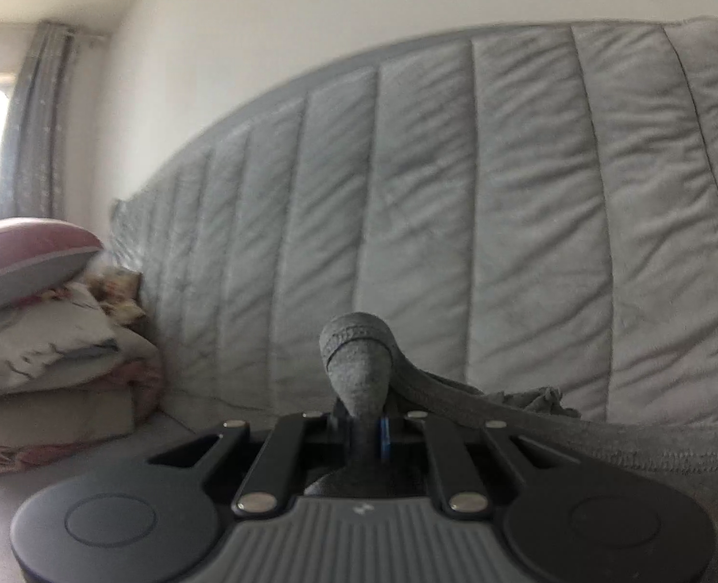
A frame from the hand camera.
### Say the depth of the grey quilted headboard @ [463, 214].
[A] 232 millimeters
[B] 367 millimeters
B

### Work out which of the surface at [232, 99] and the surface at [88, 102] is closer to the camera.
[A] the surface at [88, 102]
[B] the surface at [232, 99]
B

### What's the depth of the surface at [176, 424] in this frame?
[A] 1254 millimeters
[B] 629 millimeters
B

